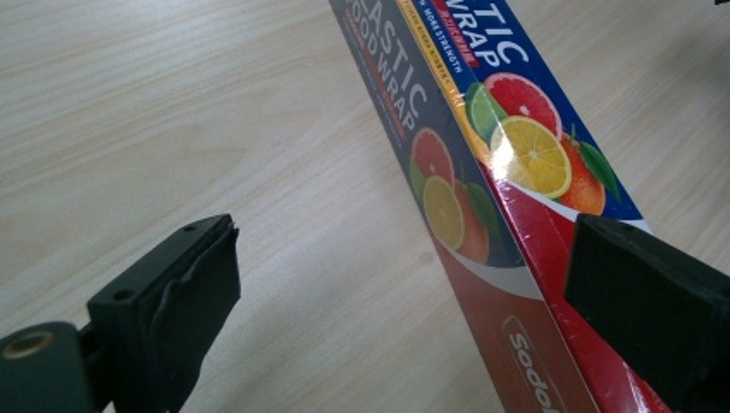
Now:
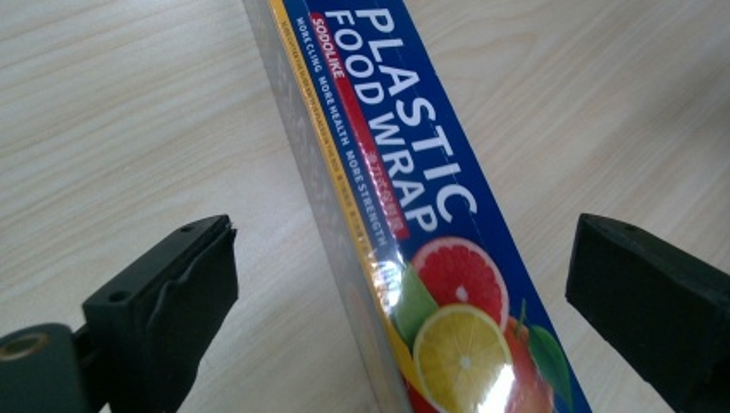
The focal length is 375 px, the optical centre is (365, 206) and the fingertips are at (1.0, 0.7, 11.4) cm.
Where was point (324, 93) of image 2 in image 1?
out of view
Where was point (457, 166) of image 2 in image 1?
[510, 30]
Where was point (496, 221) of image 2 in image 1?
[547, 74]
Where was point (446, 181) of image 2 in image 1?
[502, 38]
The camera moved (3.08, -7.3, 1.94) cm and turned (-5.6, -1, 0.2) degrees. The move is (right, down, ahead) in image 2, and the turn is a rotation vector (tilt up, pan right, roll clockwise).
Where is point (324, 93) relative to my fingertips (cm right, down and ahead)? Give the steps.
Match in image 1: out of view, so can't triangulate
Depth ≈ 12.1 cm
Right of the camera = (x − centre x) × depth ÷ focal length = (324 − 365) × 12.1 ÷ 375 = -1.3 cm
Down from the camera = (y − centre y) × depth ÷ focal length = (93 − 206) × 12.1 ÷ 375 = -3.6 cm
Offset = (right, down, depth) − fingertips = (-1.3, -3.6, 12.1) − (1.0, 0.7, 11.4) = (-2.3, -4.3, 0.7) cm
Between the fingers? no
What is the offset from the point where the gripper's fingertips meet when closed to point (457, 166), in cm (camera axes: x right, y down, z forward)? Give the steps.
Match in image 1: (510, 30)
Lens distortion: small
Corrected for the turn = (510, 30) rotated by (5.6, 1, -0.2) degrees = (525, -19)
Shift in y = -19 − 166 = -185 px
Pixels from centre = -19 − 206 = -225 px
Depth = (focal length × move down − pixels from centre × move ahead) ÷ shift = (375 × (-7.3) − (-225) × 1.94) ÷ (-185) = (-2737.5 − (-436.5)) ÷ (-185) = -2301 ÷ (-185) = 12.4 cm
Right of the camera = (x − centre x) × depth ÷ focal length = (457 − 365) × 12.4 ÷ 375 = 3.0 cm
Down from the camera = (y − centre y) × depth ÷ focal length = (166 − 206) × 12.4 ÷ 375 = -1.3 cm
Offset = (right, down, depth) − fingertips = (3.0, -1.3, 12.4) − (1.0, 0.7, 11.4) = (2.0, -2.0, 1.0) cm
Between the fingers? no
